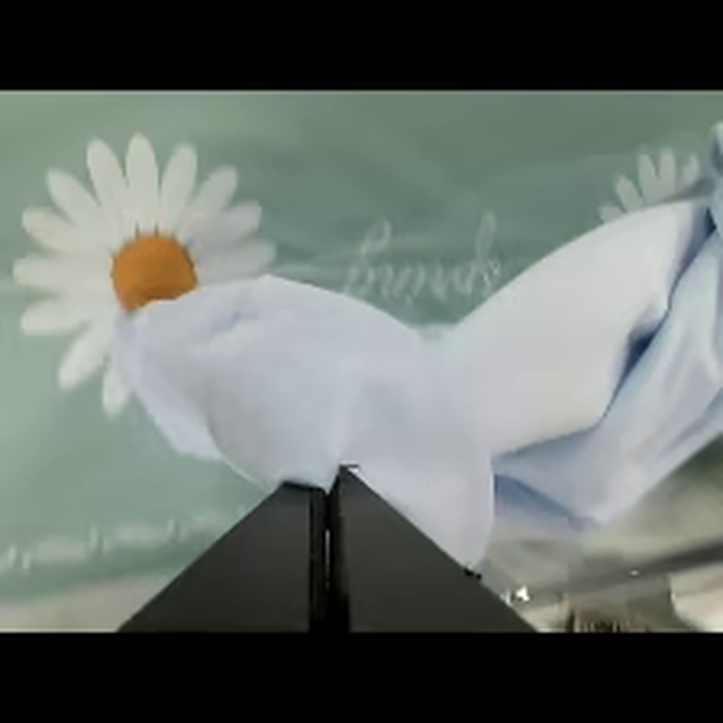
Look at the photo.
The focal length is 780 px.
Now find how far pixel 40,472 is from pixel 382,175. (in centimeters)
Around 21.8 cm, point to point.
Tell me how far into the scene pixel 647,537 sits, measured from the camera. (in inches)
Pixel 647,537 sits about 19.0 in away.
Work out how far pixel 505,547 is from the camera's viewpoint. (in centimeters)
I'd say 43.7 cm.
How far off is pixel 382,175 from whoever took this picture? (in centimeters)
Looks like 39.6 cm.
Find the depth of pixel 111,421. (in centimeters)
Around 34.8 cm.
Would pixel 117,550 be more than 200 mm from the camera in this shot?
yep
